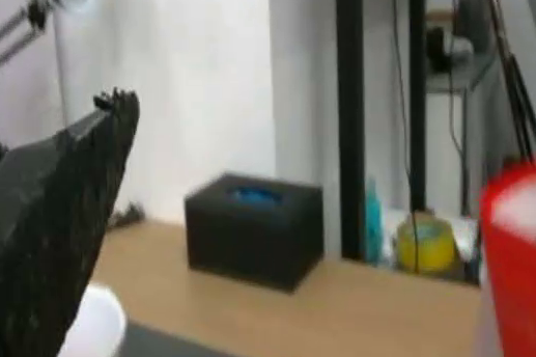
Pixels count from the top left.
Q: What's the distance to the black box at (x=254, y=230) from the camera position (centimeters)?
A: Around 78.0 cm
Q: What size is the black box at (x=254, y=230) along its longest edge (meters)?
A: Around 0.229 m
